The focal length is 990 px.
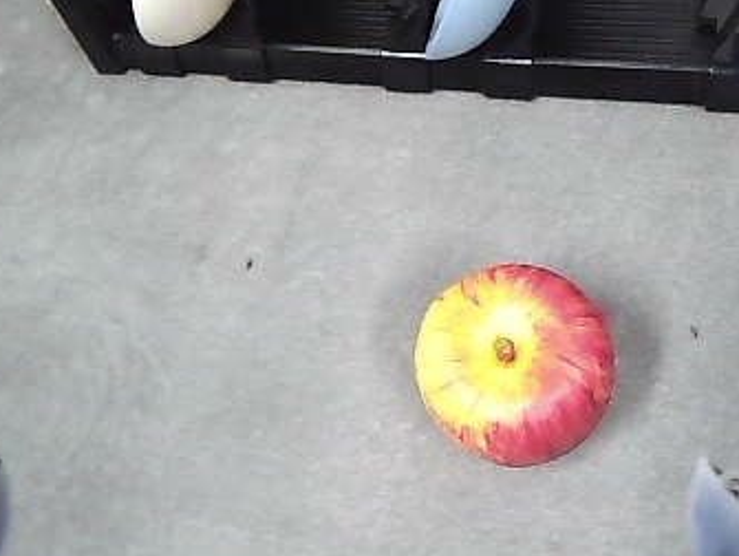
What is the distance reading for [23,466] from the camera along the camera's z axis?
1.396ft

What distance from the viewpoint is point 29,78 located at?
54.3cm

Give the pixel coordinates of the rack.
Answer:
[508,14]

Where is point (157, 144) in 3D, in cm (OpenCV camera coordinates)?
(-10.6, -6.7, 50.1)

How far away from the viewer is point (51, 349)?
17.78 inches

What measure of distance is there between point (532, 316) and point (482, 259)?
91 millimetres

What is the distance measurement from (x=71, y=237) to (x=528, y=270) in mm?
238

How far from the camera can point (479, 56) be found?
1.499 ft

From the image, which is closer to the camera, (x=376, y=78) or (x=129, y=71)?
(x=376, y=78)

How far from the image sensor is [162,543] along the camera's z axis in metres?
0.40

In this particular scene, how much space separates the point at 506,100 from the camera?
473 millimetres

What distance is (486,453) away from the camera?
1.153ft

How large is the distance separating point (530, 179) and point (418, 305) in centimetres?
7.9

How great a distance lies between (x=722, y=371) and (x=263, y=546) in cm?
19.2

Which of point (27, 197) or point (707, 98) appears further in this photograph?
point (27, 197)

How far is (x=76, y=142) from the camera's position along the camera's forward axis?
0.51m

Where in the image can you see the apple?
(512, 362)

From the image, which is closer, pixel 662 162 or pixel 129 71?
pixel 662 162

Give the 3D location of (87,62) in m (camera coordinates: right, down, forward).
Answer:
(-0.152, -0.116, 0.540)
